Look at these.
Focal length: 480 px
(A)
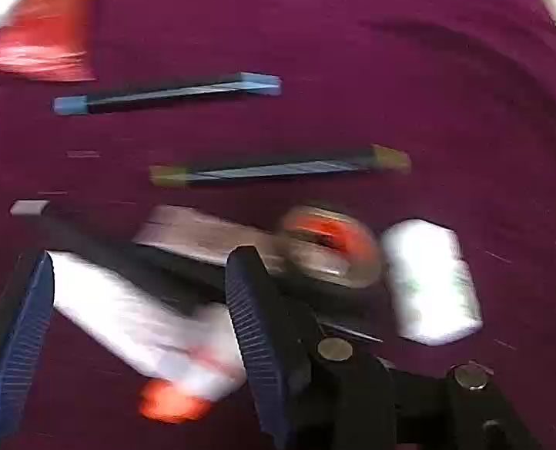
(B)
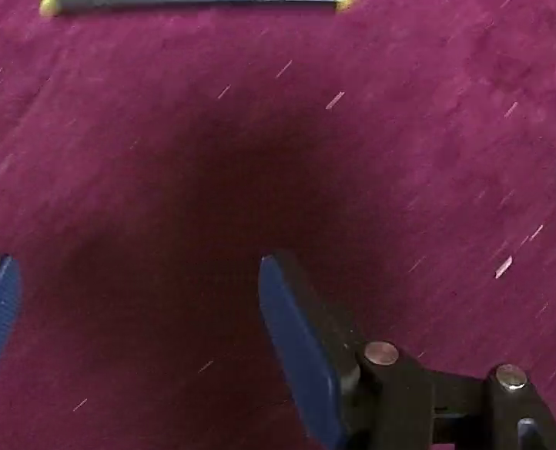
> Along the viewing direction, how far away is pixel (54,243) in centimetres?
The camera is 17.7cm from pixel (54,243).
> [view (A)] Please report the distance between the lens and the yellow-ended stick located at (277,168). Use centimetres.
Around 29.1cm.
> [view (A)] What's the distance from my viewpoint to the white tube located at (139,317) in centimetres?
It's about 24.8cm away.
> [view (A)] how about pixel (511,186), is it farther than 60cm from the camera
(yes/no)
no
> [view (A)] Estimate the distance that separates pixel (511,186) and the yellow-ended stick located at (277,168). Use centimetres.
About 16.1cm, straight-line.
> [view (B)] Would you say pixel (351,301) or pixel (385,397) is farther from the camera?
Pixel (351,301) is the farther one.
